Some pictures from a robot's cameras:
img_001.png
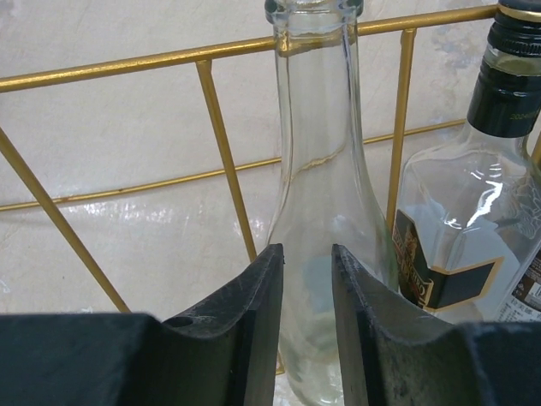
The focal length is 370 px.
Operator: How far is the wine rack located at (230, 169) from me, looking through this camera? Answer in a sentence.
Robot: It's roughly 18.1 cm from the lens.
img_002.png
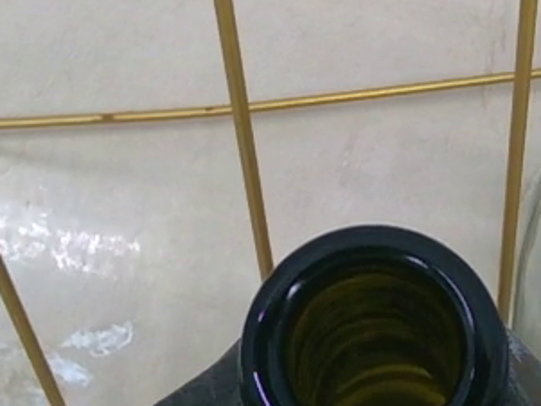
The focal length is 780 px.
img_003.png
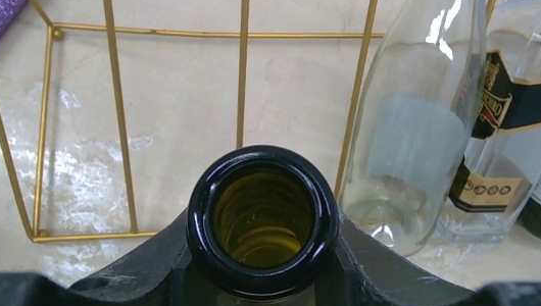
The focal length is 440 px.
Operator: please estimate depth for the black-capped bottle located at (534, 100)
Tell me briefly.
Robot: 29.9 cm.
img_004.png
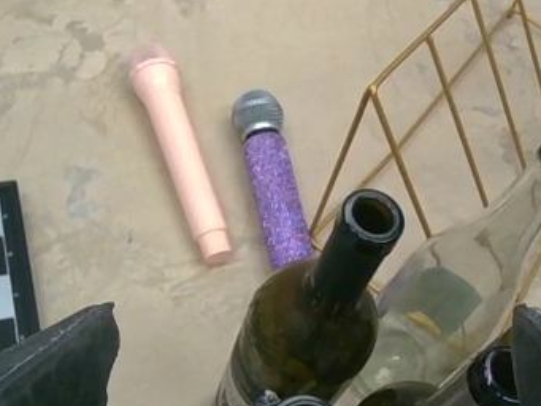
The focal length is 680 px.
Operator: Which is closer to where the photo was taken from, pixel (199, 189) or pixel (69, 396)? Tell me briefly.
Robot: Pixel (69, 396).
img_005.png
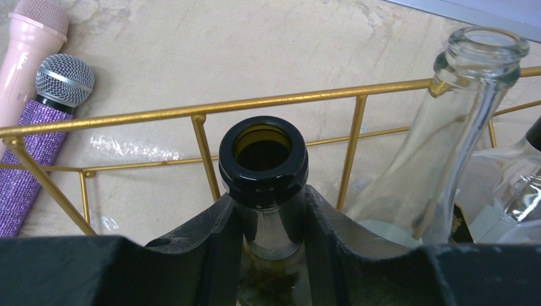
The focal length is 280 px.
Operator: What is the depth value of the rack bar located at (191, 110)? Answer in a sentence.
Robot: It's roughly 13.1 cm from the lens.
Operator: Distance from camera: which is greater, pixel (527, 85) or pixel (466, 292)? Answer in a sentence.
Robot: I'd go with pixel (527, 85).
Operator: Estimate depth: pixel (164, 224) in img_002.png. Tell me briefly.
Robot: Roughly 38.8 cm from the viewpoint.
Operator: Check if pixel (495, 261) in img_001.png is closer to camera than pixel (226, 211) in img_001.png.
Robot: Yep
